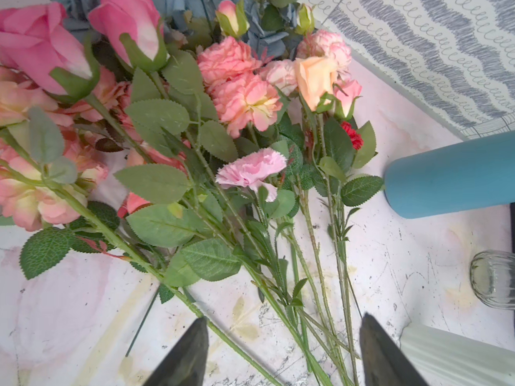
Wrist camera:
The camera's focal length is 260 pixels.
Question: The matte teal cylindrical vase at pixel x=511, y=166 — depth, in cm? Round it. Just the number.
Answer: 29

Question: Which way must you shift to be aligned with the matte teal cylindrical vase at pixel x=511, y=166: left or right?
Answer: right

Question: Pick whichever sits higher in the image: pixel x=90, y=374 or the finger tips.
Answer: the finger tips

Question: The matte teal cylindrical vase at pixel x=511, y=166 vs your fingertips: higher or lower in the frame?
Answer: higher

